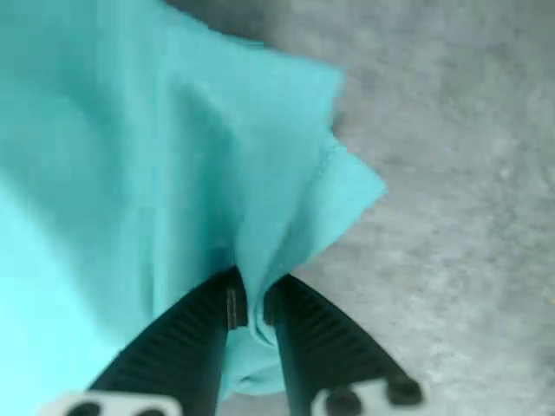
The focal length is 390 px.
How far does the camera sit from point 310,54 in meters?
0.108

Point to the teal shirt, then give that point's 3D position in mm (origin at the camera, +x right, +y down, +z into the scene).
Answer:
(131,172), at (-43, -11, 117)

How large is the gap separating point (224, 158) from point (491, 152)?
0.270 ft

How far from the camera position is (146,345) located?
3.62 inches

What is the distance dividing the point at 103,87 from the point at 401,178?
92mm

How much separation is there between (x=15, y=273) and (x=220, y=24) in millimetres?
102

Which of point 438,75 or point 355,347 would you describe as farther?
point 438,75

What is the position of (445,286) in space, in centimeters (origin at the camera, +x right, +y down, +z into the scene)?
(6.3, 2.9, 14.7)

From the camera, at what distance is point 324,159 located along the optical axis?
0.374 ft

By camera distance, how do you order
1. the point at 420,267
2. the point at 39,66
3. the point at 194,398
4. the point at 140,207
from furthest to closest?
the point at 420,267
the point at 140,207
the point at 39,66
the point at 194,398

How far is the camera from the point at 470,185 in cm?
12.7

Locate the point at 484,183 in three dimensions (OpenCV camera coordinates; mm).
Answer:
(67, -8, 127)

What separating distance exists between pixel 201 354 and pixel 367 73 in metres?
0.087

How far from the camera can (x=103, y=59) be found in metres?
0.102

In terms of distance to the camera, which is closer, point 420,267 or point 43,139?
point 43,139

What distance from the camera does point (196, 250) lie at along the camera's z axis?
5.02 inches

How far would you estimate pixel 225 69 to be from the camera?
0.102 m

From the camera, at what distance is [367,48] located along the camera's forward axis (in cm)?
10.8
